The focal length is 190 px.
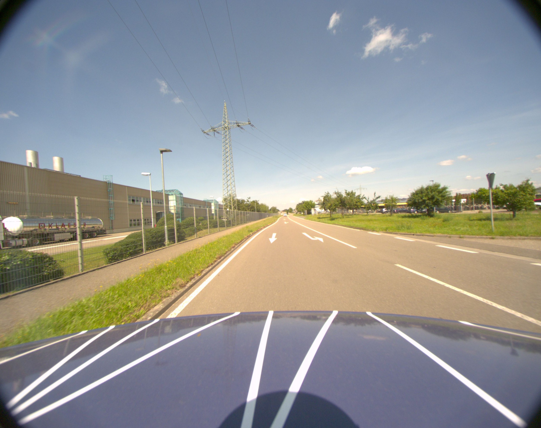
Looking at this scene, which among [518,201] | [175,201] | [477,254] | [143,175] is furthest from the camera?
[175,201]

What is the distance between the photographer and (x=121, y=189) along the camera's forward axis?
40.9 meters

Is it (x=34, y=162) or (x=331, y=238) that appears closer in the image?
(x=331, y=238)

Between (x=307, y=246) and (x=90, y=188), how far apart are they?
42.2 metres

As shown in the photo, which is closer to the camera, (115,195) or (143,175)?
(143,175)

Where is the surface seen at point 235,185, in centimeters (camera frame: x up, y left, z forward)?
(929, 1081, 5721)

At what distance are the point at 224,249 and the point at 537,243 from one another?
12832 millimetres

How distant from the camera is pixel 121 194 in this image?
134ft

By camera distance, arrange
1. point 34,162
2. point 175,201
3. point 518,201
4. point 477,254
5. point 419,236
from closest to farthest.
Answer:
point 477,254 → point 419,236 → point 518,201 → point 34,162 → point 175,201

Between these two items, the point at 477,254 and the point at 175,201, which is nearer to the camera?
the point at 477,254

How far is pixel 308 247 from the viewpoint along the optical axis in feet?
30.4

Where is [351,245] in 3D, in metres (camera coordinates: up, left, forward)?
(-1.47, -4.01, 9.49)

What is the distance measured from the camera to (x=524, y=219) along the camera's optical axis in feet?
48.1

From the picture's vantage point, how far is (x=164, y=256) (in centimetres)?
790

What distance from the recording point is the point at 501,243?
8238 millimetres

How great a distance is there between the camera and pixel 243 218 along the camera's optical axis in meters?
30.2

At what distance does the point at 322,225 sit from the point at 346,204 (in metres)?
14.4

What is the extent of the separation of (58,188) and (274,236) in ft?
119

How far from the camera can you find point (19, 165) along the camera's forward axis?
24.3 metres

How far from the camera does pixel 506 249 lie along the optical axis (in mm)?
7290

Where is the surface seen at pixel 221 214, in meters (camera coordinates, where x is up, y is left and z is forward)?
(0.13, 4.96, 18.75)

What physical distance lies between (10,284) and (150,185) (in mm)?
17988

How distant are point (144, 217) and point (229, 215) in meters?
14.0
